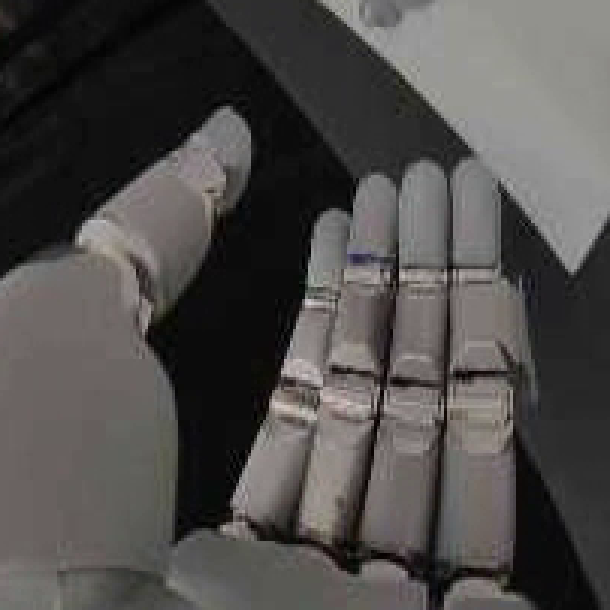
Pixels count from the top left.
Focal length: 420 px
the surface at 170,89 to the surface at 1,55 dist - 71.2 cm
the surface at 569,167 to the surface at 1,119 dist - 189.1 cm
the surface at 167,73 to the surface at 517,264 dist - 137.6 cm
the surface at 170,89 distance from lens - 128.0 cm
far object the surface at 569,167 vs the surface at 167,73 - the surface at 167,73
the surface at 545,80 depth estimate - 16.3 cm
